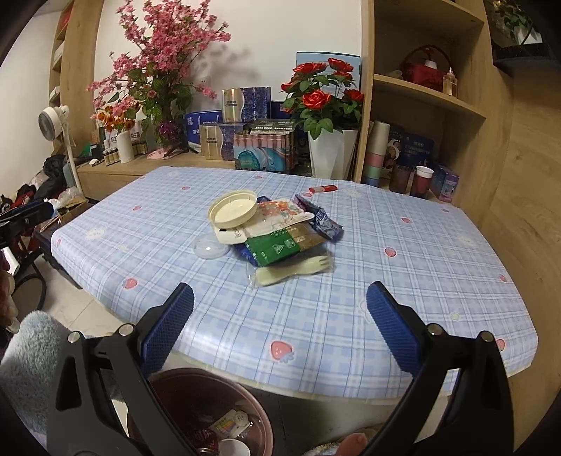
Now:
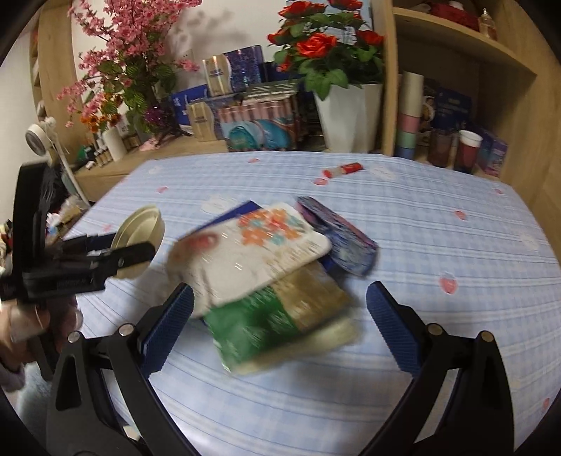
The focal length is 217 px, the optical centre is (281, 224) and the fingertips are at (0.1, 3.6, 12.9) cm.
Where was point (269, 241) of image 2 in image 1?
[279, 214]
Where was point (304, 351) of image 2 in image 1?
[301, 271]
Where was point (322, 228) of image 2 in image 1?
[310, 211]
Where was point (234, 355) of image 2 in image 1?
[264, 258]
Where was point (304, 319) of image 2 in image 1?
[302, 243]
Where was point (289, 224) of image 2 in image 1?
[290, 209]
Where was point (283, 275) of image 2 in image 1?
[290, 225]
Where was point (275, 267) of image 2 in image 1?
[284, 224]
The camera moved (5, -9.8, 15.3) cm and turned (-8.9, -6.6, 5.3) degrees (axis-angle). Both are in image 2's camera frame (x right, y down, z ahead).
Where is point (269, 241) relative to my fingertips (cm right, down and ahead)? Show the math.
In image 1: (279, 214)
Lens distortion: small
With the camera's turn undone = (279, 214) rotated by (8.9, 6.6, -5.3) degrees = (302, 179)
Shift in y = 179 − 241 = -62 px
Pixels from centre = 179 − 224 = -45 px
Depth = (focal length × move down − pixels from centre × move ahead) / shift = (217 × (-9.8) − (-45) × 15.3) / (-62) = (-2126.6 − (-688.5)) / (-62) = -1438.1 / (-62) = 23.2 cm
Right of the camera = (x − centre x) × depth / focal length = (269 − 281) × 23.2 / 217 = -1.3 cm
Down from the camera = (y − centre y) × depth / focal length = (241 − 224) × 23.2 / 217 = 1.8 cm
From the fingertips = (right, down, depth) − fingertips = (-1.3, 1.8, 23.2) − (0.1, 3.6, 12.9) = (-1.4, -1.8, 10.3) cm
Would the fingertips close on that exact spot? no
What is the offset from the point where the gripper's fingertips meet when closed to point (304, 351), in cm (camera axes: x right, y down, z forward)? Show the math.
In image 1: (301, 271)
Lens distortion: too large to triangulate
Depth by eye ≈ 16.8 cm
Right of the camera ≈ 2.1 cm
Down from the camera ≈ 11.2 cm
From the fingertips = (right, down, depth) − fingertips = (2.1, 11.2, 16.8) − (0.1, 3.6, 12.9) = (2.0, 7.6, 3.9) cm
Would the fingertips close on that exact spot? no
